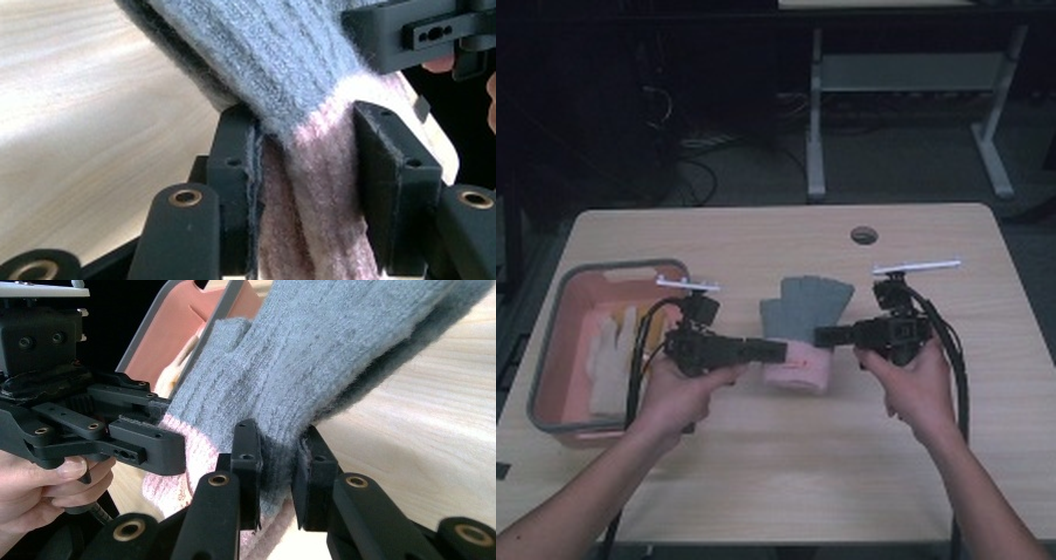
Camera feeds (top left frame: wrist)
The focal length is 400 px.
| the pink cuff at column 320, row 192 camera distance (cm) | 9.1 |
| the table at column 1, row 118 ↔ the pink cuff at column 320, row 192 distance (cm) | 16.8 |
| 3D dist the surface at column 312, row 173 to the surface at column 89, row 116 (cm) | 16.2 |
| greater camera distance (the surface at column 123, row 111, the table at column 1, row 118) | surface at column 123, row 111 |
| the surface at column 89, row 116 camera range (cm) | 21.7 |
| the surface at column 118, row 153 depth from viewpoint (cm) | 21.9 |
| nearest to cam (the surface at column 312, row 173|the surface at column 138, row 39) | surface at column 312, row 173 |
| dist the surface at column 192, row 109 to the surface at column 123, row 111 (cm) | 4.7 |
